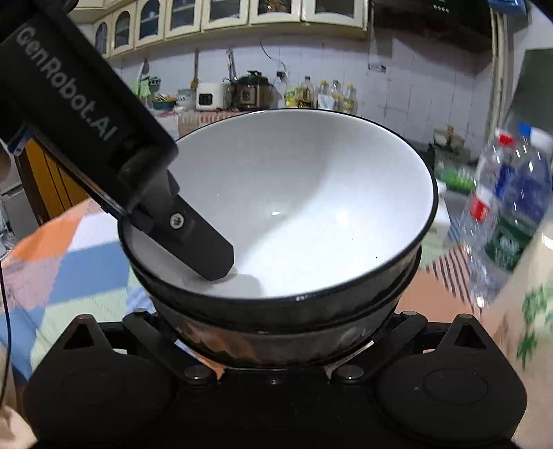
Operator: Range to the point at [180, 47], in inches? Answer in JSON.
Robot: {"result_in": 62.1}
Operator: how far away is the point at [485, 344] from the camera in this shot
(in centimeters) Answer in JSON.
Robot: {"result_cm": 6.0}
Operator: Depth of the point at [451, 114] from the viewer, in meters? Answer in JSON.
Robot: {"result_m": 1.251}
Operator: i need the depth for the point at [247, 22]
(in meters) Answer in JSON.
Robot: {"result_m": 1.141}
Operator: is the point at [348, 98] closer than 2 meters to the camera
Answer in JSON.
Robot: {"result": true}
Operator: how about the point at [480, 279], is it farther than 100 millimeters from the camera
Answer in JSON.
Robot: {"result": true}
